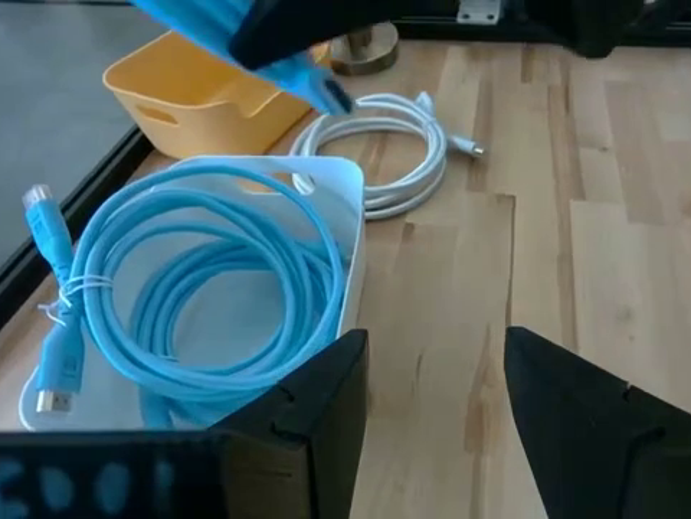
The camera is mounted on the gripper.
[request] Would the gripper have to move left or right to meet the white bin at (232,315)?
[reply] left
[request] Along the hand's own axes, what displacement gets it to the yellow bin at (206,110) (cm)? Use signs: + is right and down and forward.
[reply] [-16.4, -4.5, 30.0]
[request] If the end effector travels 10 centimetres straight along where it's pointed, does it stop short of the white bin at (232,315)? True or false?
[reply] True
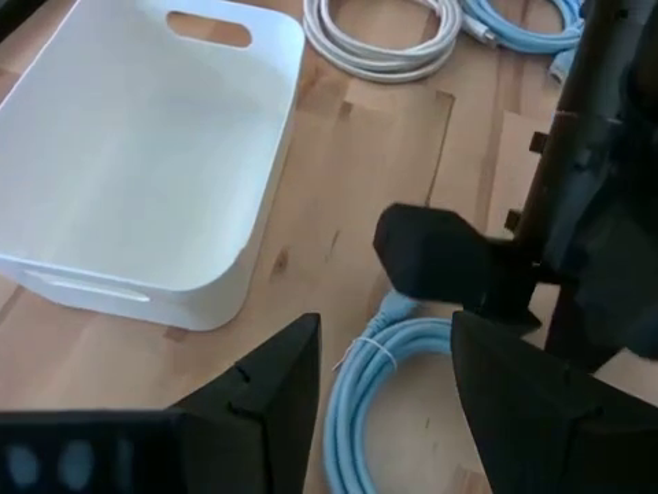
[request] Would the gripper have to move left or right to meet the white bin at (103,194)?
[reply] left
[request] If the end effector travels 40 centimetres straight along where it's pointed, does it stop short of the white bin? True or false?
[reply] False
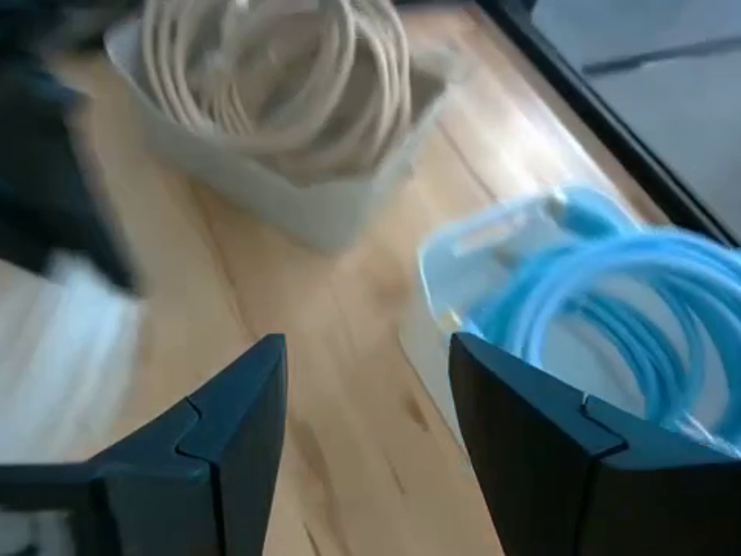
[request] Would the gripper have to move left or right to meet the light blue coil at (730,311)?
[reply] right
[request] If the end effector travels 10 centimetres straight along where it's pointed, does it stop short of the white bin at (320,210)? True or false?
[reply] True
